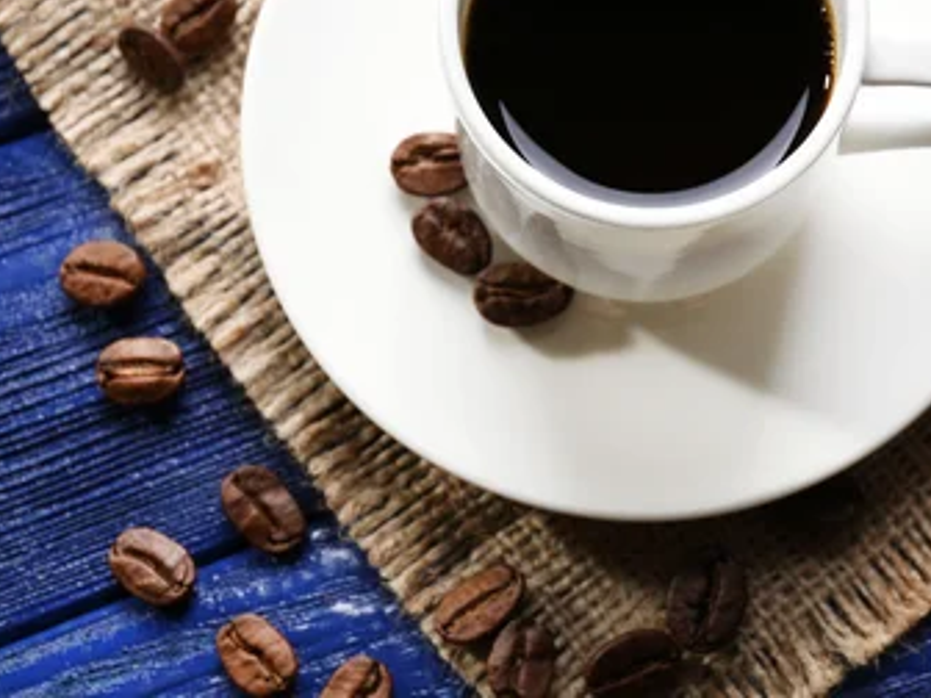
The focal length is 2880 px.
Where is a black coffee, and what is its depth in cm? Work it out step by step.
Position in the image: (649, 40)
Edge pixels: (466, 26), (832, 54)
Apparent size = sqrt((832 - 466)^2 + (54 - 26)^2) = 367 px
Real size ≈ 6.0 cm
Depth = focal length * real size / apparent size = 2880 * 6.0 / 367 = 47.1 cm
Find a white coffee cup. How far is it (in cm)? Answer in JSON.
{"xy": [741, 211], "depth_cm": 45.3}
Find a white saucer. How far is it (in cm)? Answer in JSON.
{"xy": [605, 358], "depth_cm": 50.1}
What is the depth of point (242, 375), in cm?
54.3
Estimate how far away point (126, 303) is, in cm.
55.2
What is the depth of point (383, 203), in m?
0.504
